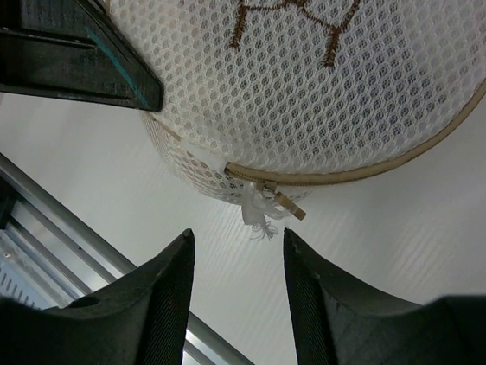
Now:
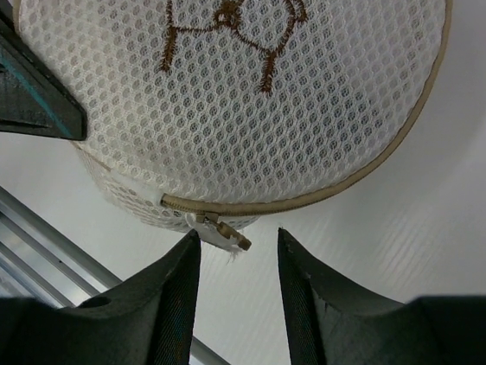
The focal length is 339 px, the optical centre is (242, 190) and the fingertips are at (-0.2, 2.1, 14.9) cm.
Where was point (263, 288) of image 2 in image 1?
[278, 281]
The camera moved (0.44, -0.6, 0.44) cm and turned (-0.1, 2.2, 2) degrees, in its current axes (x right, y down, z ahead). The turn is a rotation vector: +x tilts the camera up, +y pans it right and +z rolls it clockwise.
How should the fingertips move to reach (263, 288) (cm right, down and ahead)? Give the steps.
In image 1: (278, 281)
Lens distortion: small
With the camera's turn undone = (278, 281) rotated by (0.1, -2.2, -2) degrees = (268, 279)
Disparity in y = 279 - 288 = -9 px, too small to triangulate
Estimated depth ~ 27.0 cm
Right of the camera = (x - centre x) * depth / focal length = (263 - 242) * 27.0 / 339 = 1.7 cm
Down from the camera = (y - centre y) * depth / focal length = (288 - 190) * 27.0 / 339 = 7.8 cm
Offset = (right, down, depth) - fingertips = (1.7, 7.8, 27.0) - (-0.2, 2.1, 14.9) = (1.9, 5.7, 12.1) cm
Between the fingers? no
